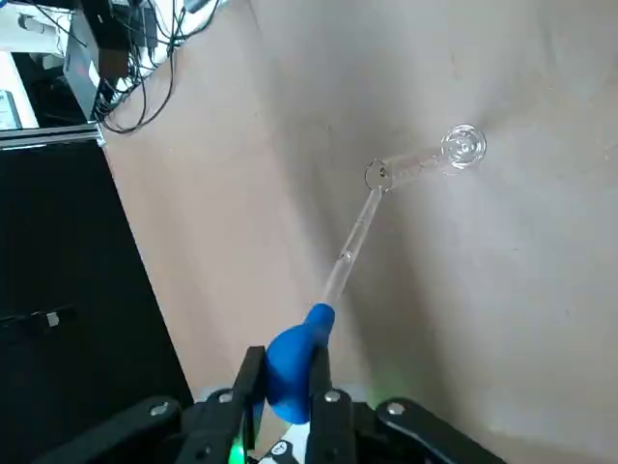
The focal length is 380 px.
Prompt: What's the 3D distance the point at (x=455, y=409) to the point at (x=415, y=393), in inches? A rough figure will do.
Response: Close to 3 in.

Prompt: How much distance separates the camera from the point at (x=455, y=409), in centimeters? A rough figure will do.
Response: Close to 66 cm.

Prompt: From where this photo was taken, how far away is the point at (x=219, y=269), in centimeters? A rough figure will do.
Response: Depth: 103 cm.

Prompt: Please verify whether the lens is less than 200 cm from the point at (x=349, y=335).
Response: yep

